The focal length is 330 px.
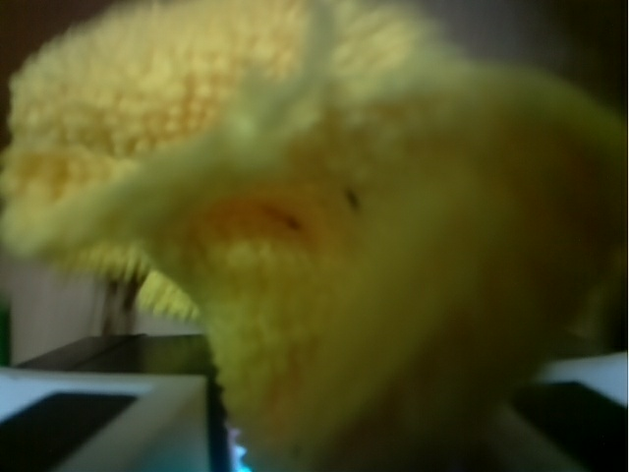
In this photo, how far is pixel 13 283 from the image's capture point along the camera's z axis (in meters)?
0.066

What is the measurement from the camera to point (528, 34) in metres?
0.062

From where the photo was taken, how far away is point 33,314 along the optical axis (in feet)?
0.212

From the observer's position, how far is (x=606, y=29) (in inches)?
2.35

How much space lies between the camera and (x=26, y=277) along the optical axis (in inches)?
2.57
